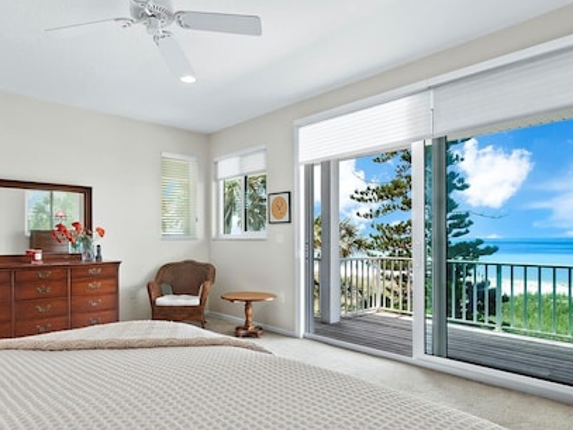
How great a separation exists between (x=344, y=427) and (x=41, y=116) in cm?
468

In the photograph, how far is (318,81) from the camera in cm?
403

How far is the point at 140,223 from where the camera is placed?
16.7ft

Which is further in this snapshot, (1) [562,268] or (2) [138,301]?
(2) [138,301]

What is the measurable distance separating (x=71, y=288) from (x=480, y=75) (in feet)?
13.4

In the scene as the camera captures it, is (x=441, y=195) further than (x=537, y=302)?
No

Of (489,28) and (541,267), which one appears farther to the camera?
(541,267)

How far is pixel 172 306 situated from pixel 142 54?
99.7 inches

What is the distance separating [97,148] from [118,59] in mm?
1657

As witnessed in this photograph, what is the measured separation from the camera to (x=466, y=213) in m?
3.76

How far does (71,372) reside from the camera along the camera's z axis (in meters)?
1.18

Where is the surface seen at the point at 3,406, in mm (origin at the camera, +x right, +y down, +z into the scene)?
(-669, 453, 915)

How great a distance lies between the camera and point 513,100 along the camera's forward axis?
3.04 m

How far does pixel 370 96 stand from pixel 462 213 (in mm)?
1341

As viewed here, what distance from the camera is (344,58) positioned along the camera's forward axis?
3519 millimetres

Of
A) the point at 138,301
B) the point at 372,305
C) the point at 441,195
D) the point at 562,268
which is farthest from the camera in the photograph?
the point at 372,305

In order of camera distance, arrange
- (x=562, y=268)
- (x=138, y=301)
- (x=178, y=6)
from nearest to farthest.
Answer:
(x=178, y=6)
(x=562, y=268)
(x=138, y=301)

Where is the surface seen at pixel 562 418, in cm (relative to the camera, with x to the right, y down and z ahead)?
(168, 125, 258)

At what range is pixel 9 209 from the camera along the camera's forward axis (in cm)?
407

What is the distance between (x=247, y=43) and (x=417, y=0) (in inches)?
48.4

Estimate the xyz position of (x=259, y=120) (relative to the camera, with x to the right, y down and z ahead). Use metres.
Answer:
(-0.35, -1.16, 5.12)

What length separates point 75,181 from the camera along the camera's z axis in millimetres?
4540

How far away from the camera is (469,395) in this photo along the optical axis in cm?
291
